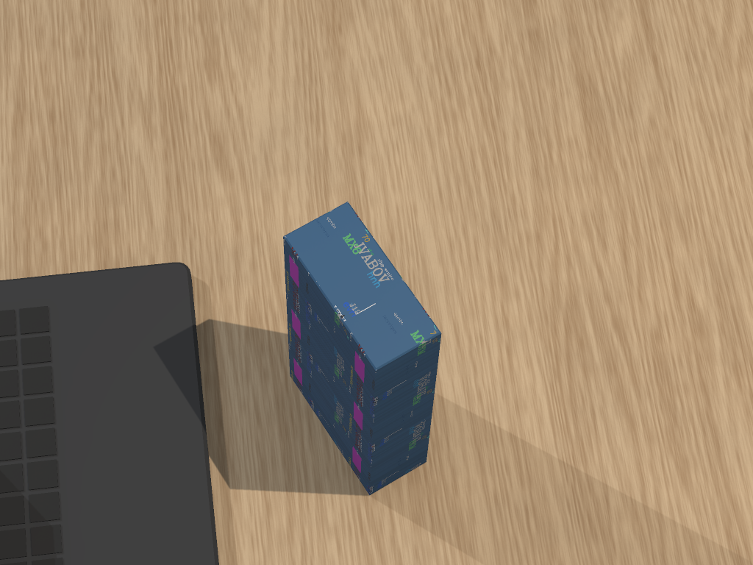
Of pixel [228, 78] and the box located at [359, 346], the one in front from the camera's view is the box located at [359, 346].
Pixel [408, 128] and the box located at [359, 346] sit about two hundred eighty-five millimetres from each other.
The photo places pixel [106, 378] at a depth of one thousand ninety-five millimetres.
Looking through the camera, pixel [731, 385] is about one thousand one hundred fourteen millimetres away.
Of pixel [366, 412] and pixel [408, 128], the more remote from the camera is pixel [408, 128].
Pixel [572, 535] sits one thousand seventy-one millimetres from the camera.
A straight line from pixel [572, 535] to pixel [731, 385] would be one hundred thirty-two millimetres long.
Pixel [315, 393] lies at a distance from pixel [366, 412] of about ninety-two millimetres.
